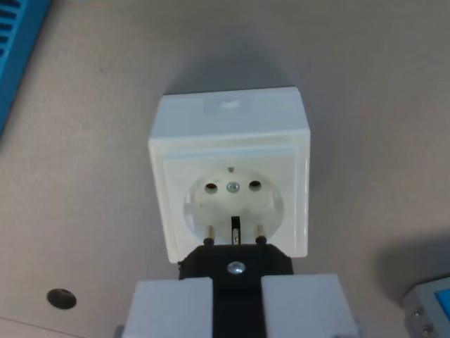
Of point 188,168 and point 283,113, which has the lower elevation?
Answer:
point 283,113
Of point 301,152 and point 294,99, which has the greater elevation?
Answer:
point 301,152
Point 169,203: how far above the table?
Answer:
around 2.0 inches
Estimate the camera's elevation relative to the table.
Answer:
around 7.5 inches
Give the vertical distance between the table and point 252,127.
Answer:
around 1.6 inches
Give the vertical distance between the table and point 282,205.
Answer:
around 1.9 inches
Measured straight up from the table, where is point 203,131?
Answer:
around 1.6 inches
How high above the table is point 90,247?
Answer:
around 0.0 inches
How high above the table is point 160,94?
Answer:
around 0.0 inches
